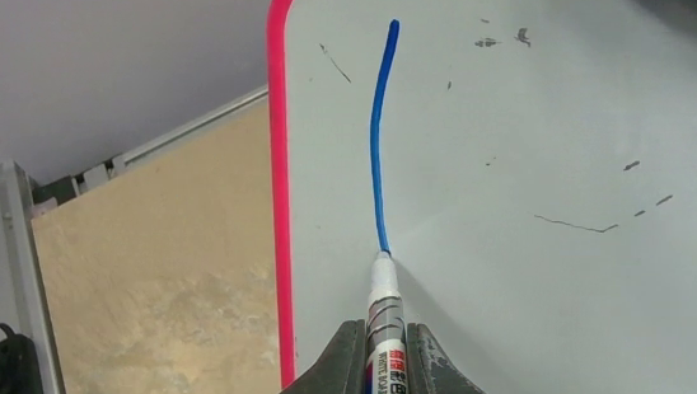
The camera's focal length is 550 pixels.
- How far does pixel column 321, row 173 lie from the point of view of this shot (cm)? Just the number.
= 16
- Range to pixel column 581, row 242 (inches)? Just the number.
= 6
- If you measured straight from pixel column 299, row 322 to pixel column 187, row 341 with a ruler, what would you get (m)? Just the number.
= 0.25
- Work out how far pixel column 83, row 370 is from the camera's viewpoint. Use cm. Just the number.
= 40
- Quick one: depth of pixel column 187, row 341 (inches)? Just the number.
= 16
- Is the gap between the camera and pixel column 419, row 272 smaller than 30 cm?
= Yes
